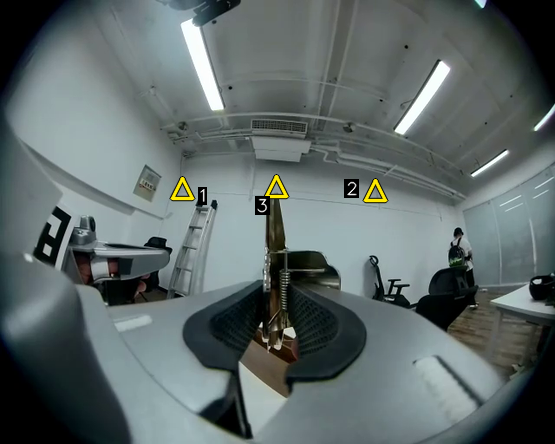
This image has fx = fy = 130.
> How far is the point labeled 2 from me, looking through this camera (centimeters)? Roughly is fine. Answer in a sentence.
Measured from the camera, the point labeled 2 is 1105 cm away.
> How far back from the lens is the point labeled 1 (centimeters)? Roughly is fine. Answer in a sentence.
Along the camera's viewing axis, the point labeled 1 is 1141 cm out.
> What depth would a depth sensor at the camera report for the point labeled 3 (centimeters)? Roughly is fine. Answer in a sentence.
The range from the camera to the point labeled 3 is 1130 cm.
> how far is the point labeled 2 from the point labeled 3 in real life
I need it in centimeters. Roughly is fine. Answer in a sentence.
In the real scene, the point labeled 3 and the point labeled 2 are separated by 986 cm, point to point.
